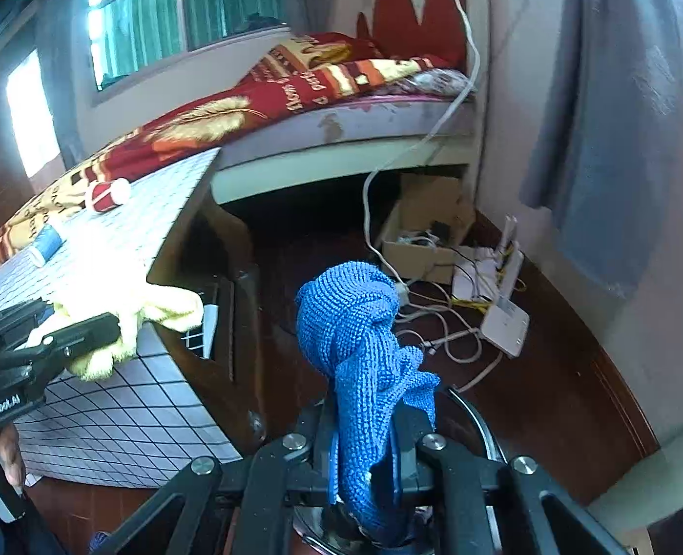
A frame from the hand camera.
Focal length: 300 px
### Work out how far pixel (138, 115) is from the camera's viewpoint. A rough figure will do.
1566 millimeters

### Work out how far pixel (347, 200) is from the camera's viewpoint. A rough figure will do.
1184 millimeters

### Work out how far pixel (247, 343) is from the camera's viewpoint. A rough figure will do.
612 millimeters

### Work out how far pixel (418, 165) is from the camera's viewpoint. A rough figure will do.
827 millimeters

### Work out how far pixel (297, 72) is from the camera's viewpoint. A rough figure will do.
1179 millimeters

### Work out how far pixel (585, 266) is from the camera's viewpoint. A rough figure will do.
353 millimeters

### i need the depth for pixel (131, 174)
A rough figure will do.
600 millimeters

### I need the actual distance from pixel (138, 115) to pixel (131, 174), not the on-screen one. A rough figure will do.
1633 millimeters

